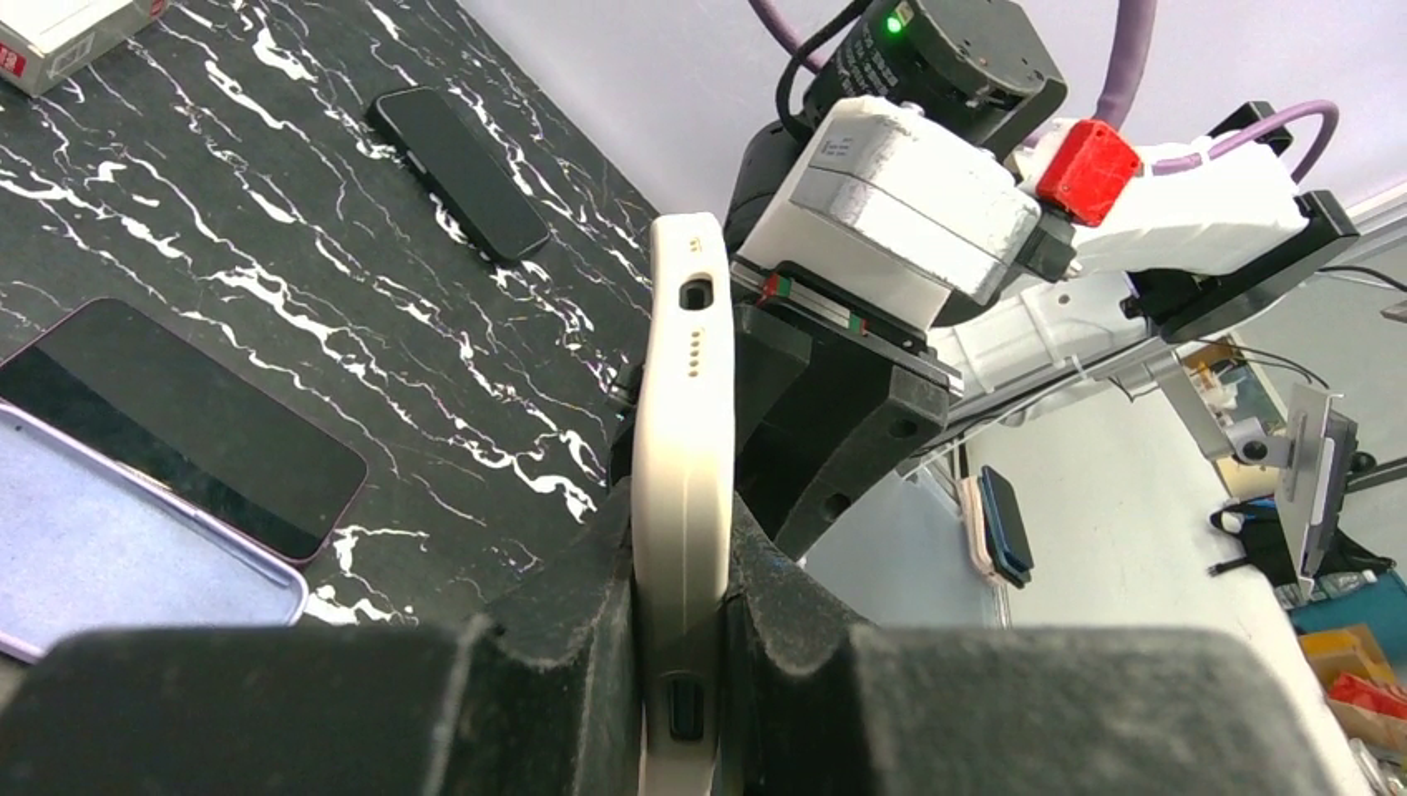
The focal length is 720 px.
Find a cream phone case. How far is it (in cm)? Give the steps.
Location: (684, 431)
Endpoints: (631, 504), (730, 504)
Apparent size = 730 - 631 = 99 px
Real size ≈ 1.3 cm
Distance = focal length · real size / apparent size = 720 · 1.3 / 99 = 9.5 cm
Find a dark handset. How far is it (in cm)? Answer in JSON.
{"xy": [183, 423], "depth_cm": 33.0}
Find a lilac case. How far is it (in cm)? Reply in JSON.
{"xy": [100, 548], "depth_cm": 28.9}
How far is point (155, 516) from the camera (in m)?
0.308
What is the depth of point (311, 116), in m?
0.472
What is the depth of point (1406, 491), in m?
2.154
